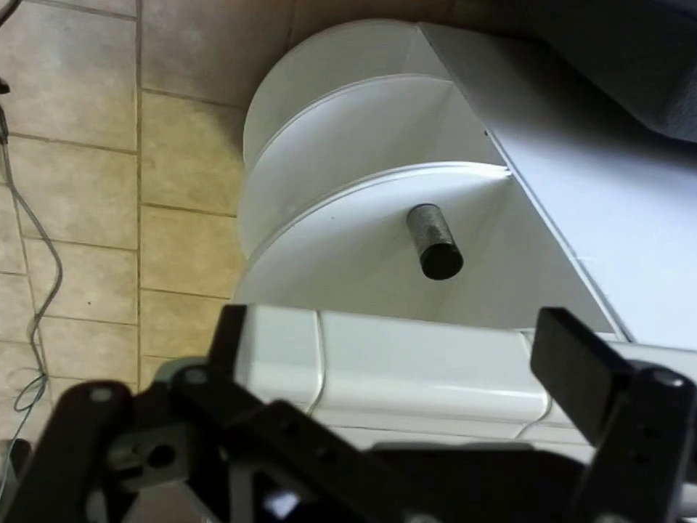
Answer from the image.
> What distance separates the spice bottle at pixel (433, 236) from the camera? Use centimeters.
59.6
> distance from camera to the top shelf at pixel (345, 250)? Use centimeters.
68.1
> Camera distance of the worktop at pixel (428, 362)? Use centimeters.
37.4
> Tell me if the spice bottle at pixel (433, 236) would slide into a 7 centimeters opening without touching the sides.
yes
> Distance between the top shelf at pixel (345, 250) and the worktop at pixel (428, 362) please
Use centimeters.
32.0
